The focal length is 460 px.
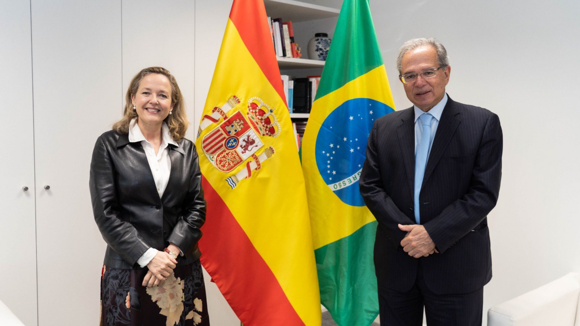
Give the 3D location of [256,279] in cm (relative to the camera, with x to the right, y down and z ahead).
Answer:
(-16, 55, 213)

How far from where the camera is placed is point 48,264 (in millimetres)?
2381

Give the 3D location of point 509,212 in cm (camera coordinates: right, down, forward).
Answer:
(119, 27, 248)

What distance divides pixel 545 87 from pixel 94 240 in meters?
2.51

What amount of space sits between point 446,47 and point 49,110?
2245 millimetres

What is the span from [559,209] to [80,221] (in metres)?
2.48

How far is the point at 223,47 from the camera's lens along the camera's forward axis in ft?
6.95

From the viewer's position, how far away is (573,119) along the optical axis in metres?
2.21

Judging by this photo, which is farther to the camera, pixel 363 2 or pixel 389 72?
pixel 389 72

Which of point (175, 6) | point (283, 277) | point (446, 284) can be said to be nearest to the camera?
point (446, 284)

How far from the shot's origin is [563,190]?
2.26 m

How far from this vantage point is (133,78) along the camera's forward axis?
72.9 inches

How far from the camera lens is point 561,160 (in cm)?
226

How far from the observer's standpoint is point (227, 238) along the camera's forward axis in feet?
6.97

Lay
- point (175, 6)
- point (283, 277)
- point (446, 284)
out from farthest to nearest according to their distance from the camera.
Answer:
point (175, 6) → point (283, 277) → point (446, 284)

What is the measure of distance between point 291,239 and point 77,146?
4.09 feet

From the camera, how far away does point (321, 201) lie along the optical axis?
228 cm

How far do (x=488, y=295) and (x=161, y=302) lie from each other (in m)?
1.85

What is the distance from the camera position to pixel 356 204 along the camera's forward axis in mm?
2244

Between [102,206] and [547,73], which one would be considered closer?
[102,206]

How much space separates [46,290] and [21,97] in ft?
3.27

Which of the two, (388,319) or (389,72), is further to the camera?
(389,72)

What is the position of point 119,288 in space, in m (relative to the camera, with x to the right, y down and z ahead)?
(-0.63, 0.46, 1.69)
